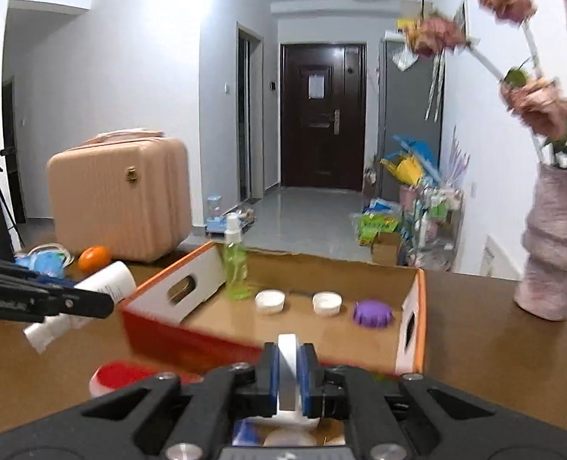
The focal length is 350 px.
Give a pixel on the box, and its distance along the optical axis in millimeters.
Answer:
(193,286), 495 millimeters

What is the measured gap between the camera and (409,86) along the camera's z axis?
268.5 centimetres

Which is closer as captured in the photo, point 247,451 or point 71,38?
point 247,451

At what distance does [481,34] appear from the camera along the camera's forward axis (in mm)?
1403

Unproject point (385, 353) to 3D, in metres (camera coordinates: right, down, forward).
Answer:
(0.124, 0.147, 0.388)

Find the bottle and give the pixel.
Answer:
(113, 280)

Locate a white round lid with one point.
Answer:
[288,362]

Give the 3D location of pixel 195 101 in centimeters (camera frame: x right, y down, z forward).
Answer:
(-73.5, -109.5, 272.3)

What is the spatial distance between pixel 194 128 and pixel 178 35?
2.851 ft

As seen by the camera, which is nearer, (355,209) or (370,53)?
(355,209)

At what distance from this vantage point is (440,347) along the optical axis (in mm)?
395

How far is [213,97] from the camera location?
9.731 ft

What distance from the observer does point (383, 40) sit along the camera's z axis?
2.63 metres

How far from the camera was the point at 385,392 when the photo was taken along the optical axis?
89 millimetres

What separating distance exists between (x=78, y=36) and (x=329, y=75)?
3232mm

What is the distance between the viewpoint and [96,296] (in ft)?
0.61

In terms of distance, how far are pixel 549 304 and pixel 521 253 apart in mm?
683

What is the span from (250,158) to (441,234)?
2700 millimetres

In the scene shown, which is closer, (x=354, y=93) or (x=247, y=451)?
(x=247, y=451)

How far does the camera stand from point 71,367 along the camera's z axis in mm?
348
